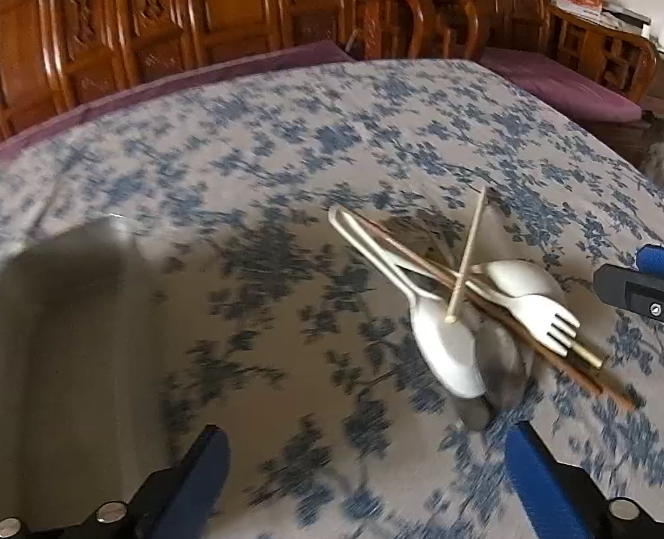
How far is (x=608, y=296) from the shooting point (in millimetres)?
150

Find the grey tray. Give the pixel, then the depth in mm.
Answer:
(47, 373), 219 mm

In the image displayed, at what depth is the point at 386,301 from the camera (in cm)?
25.3

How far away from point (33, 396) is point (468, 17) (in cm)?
99.6

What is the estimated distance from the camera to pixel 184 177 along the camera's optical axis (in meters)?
0.380

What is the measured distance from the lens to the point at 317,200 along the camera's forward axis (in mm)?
335

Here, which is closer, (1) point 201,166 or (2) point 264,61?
(1) point 201,166

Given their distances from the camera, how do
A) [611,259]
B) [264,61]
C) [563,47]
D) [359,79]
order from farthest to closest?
1. [563,47]
2. [264,61]
3. [359,79]
4. [611,259]

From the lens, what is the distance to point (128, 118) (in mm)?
531

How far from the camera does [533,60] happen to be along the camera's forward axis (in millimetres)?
1100

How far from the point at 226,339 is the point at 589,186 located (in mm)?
378

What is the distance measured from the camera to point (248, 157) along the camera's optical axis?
1.300ft

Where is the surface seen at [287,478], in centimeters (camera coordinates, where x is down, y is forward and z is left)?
(10.0, 17.6, 2.3)

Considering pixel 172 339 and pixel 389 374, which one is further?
pixel 172 339

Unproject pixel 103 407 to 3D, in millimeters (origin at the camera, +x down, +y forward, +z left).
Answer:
(77, 203, 138)

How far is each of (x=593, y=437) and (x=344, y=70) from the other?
2.008 ft

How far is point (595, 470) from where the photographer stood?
162 millimetres

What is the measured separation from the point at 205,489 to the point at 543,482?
0.085 metres
